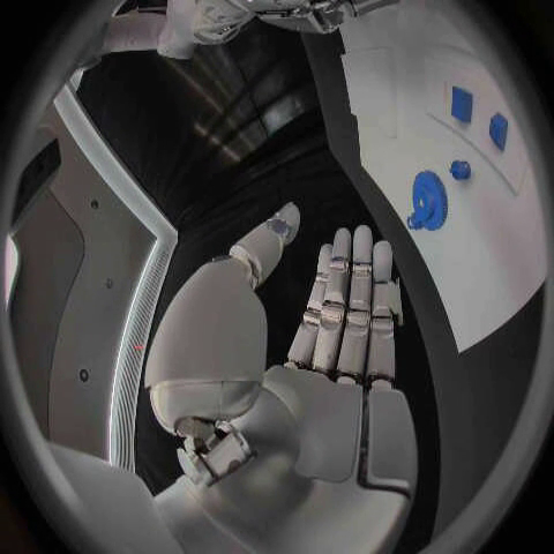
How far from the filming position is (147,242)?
1.220 metres

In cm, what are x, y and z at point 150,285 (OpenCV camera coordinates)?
(-121.4, 6.4, 120.3)

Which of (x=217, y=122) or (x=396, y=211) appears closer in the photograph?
(x=396, y=211)

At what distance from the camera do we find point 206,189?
1280mm

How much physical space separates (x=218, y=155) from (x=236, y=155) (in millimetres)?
141

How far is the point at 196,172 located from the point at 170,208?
21.01 inches

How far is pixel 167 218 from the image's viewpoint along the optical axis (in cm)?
145.9

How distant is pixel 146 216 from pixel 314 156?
166.1 cm

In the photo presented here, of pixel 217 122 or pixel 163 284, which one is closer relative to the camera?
pixel 217 122

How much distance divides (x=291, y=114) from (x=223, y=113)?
473 millimetres

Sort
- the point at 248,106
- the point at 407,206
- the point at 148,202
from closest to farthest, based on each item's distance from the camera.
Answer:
the point at 407,206 < the point at 248,106 < the point at 148,202

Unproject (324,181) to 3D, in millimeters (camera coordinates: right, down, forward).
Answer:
(290, -471, 869)

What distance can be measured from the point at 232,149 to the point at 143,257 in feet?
3.776

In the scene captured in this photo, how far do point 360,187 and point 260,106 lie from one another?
894mm

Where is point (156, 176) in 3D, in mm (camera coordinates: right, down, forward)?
(-1148, -768, 1097)

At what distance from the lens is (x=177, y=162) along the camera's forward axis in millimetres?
1039

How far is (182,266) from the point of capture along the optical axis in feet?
4.062

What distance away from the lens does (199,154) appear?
1020mm

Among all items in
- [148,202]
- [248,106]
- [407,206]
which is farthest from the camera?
[148,202]

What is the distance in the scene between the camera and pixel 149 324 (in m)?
1.132

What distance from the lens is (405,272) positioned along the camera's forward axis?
0.259 m

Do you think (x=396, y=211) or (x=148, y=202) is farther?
(x=148, y=202)

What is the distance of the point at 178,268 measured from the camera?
1.268 meters
